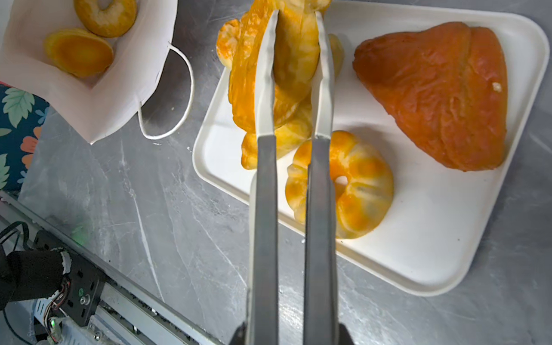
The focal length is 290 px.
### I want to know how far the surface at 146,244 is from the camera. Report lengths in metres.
0.392

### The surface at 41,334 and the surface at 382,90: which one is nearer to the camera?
surface at 382,90

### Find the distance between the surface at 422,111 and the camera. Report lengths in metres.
0.211

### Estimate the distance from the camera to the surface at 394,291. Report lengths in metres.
0.236

